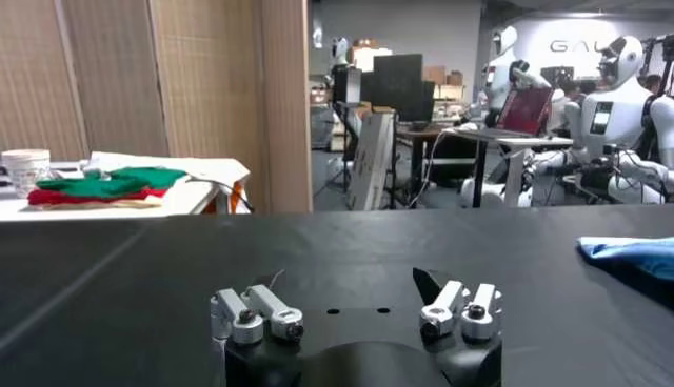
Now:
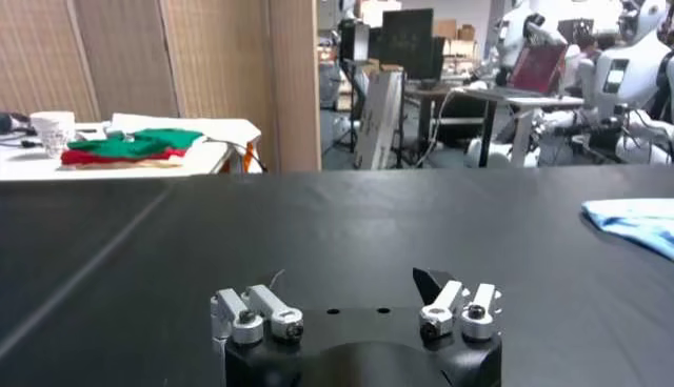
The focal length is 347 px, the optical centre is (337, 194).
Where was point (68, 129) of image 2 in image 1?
[42, 168]
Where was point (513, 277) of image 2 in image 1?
[521, 334]
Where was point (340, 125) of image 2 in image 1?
[334, 166]
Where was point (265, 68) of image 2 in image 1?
[258, 109]
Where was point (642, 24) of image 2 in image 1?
[622, 70]
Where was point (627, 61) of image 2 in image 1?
[611, 103]
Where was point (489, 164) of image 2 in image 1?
[482, 204]
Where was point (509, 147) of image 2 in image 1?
[502, 187]
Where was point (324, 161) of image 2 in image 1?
[316, 202]
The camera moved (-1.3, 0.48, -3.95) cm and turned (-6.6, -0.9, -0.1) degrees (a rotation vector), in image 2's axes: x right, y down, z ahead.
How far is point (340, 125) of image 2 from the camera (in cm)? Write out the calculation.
Same point in image 1: (334, 166)
Lens distortion: small
With the camera's turn undone = (334, 166) rotated by (6.6, 0.9, 0.1) degrees = (340, 125)
Disparity in x = 340 - 340 = 0 px, too small to triangulate
Depth ≈ 424.6 cm
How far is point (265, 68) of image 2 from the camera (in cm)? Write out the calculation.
Same point in image 1: (258, 109)
Lens distortion: small
With the camera's turn undone = (258, 109) rotated by (6.6, 0.9, 0.1) degrees = (261, 65)
Disparity in x = 261 - 265 = -4 px, too small to triangulate
Depth ≈ 182.9 cm
